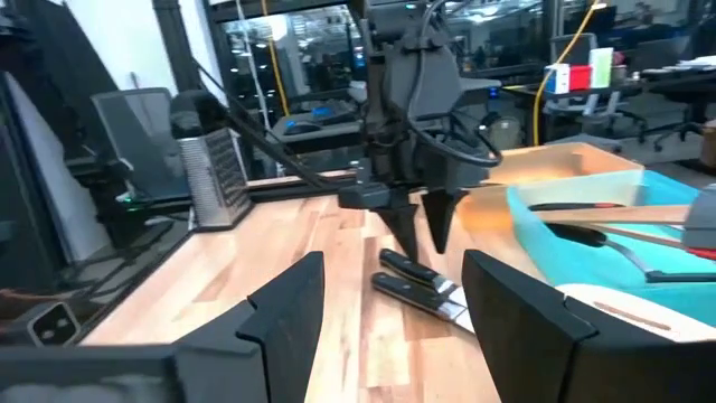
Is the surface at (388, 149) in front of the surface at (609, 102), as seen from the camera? Yes.
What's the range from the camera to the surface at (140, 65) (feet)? 10.0 ft.
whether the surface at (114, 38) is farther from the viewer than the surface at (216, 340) Yes.
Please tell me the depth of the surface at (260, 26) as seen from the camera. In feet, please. 11.3 ft.
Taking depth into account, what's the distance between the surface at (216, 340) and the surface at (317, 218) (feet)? 2.0 ft.
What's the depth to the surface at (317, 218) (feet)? 2.1 ft.
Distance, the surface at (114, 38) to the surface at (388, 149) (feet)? 11.6 ft.
